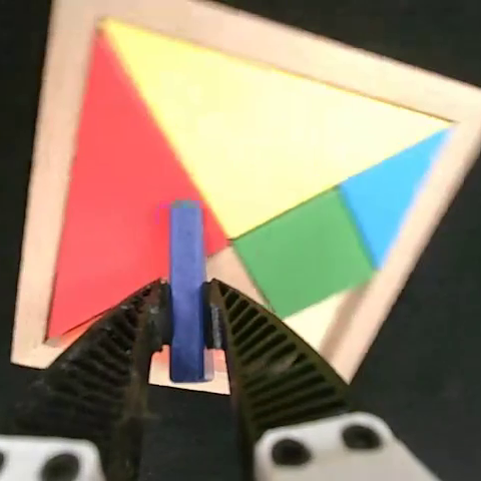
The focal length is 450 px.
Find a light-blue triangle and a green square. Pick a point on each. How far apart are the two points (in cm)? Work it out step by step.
Light-blue triangle: at (380, 194), depth ~ 14.6 cm
Green square: at (307, 255), depth ~ 15.2 cm
Difference in the image plane ~ 2.9 cm
Depth difference = 15.2 - 14.6 = 0.6 cm
Straight-line distance = sqrt(difference in the image plane**2 + depth difference**2) = sqrt(2.9**2 + 0.6**2) = 3.0 cm
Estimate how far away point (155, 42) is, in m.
0.120
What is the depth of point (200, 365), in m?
0.125
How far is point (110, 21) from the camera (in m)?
0.116
